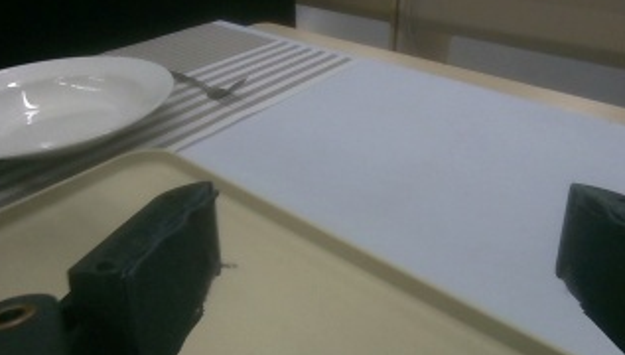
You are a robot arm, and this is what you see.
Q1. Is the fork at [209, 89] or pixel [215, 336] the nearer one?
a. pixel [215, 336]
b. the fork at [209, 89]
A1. a

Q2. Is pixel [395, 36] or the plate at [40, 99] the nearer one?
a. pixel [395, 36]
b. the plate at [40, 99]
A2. b

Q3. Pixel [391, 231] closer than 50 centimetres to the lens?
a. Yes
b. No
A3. a

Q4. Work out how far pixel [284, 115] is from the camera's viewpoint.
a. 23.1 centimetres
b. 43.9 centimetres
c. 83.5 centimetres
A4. b

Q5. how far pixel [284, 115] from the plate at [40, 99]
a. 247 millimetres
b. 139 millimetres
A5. a

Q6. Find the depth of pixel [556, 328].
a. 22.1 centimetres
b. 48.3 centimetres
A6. a

